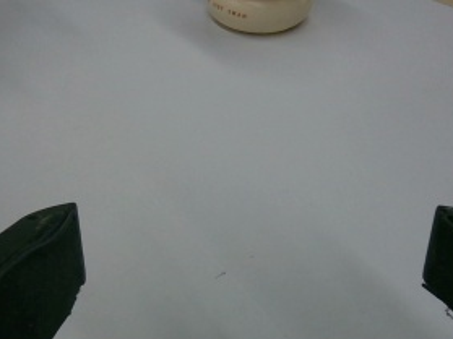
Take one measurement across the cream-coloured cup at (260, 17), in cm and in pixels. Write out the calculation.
Real span ≈ 8.4 cm
Edges: (213, 17), (306, 17)
Apparent span = 306 - 213 = 93 px
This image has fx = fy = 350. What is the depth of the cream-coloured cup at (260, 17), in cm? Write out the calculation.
Distance = focal length * real span / apparent span = 350 * 8.4 / 93 = 31.6 cm
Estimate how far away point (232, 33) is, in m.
0.328
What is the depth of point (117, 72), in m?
0.290
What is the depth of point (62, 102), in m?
0.265
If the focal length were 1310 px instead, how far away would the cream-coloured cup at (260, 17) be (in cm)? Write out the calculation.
Distance = focal length * real span / apparent span = 1310 * 8.4 / 93 = 118.3 cm
